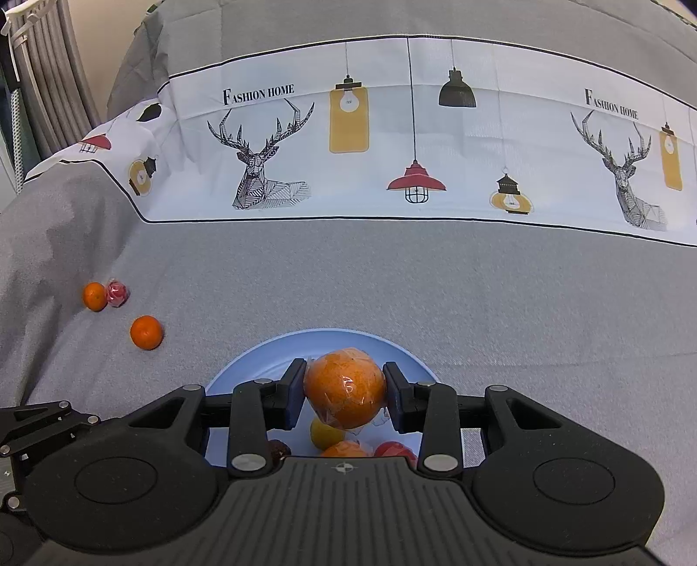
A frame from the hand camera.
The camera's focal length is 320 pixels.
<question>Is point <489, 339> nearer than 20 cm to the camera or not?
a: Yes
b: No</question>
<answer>b</answer>
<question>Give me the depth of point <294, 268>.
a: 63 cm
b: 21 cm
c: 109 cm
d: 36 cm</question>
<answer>d</answer>
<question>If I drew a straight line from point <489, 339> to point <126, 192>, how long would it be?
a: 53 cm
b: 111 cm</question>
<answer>a</answer>
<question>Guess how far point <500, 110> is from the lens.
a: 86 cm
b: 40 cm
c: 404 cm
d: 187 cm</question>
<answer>b</answer>
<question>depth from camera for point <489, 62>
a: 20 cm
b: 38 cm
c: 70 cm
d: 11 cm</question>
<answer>b</answer>
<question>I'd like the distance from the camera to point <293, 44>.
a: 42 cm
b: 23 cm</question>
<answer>a</answer>
